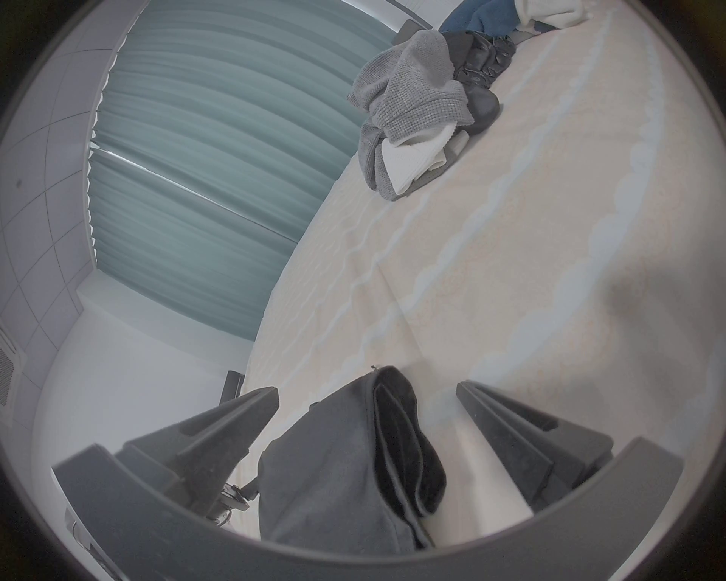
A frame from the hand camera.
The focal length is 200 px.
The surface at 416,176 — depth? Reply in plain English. The depth is 186 millimeters.
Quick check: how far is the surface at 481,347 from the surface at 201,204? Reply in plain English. The distance is about 1891 millimeters.
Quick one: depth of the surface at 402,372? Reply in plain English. Estimated at 121 millimeters.
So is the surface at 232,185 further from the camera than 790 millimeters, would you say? yes
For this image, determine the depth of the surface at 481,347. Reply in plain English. The surface at 481,347 sits about 87 millimeters away.
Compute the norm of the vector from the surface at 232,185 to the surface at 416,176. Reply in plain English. 1573 millimeters
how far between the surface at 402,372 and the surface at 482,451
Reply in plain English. I'd say 66 millimeters.
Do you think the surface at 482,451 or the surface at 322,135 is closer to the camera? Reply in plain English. The surface at 482,451 is nearer the lens.
